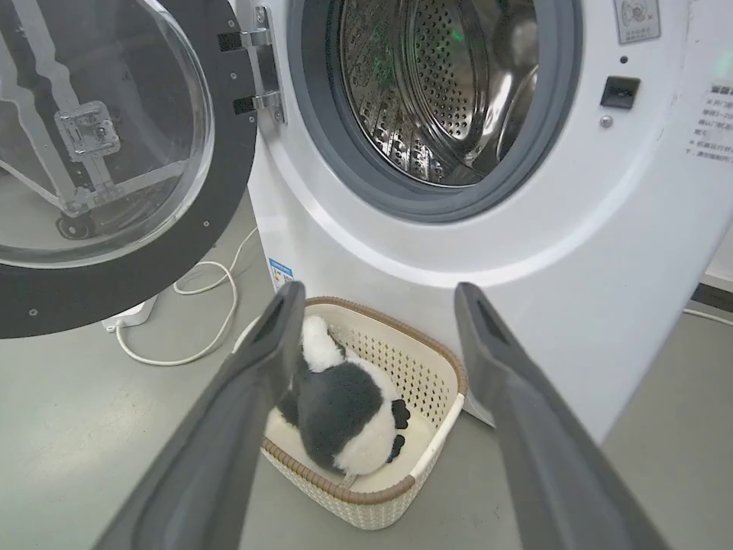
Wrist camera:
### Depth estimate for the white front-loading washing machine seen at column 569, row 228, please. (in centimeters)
33.9 centimeters

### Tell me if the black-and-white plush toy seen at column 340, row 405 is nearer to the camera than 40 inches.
yes

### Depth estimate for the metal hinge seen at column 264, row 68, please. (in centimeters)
48.2 centimeters

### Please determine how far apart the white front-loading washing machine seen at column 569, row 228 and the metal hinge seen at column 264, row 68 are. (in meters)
0.418 meters

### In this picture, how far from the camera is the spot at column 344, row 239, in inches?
21.7 inches

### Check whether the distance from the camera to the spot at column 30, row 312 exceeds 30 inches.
no

